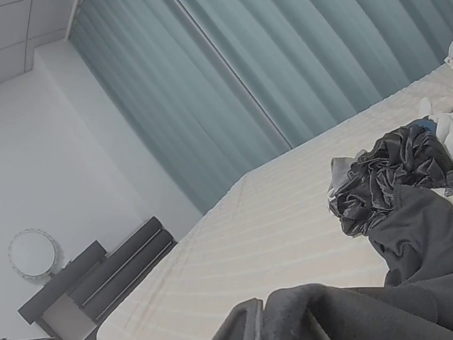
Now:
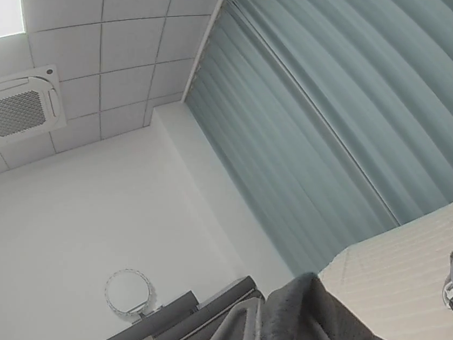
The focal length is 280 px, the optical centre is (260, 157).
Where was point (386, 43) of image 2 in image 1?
out of view
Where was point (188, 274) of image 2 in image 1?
[91, 224]
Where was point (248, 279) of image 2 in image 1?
[153, 220]
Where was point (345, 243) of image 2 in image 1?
[242, 172]
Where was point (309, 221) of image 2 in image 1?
[206, 153]
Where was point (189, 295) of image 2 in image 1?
[95, 245]
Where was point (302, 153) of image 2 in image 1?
[193, 84]
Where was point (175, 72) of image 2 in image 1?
[56, 6]
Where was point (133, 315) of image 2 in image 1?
[43, 277]
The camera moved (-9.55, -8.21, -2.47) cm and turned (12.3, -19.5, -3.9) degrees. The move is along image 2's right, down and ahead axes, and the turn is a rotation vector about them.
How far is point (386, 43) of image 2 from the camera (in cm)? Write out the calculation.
Same point in image 1: out of view, so can't triangulate
Depth ≈ 163.0 cm
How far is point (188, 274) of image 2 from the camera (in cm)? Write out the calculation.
Same point in image 1: (91, 224)
Lens distortion: too large to triangulate
Depth ≈ 304.0 cm
